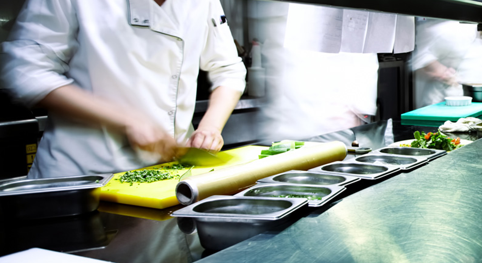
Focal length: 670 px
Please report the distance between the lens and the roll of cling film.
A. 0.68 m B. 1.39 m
B.
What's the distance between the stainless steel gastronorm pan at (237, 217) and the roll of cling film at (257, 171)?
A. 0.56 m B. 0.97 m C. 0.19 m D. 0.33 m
D.
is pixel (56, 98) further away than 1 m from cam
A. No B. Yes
B.
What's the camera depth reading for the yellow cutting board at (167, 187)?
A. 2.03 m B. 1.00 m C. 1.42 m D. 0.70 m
C.
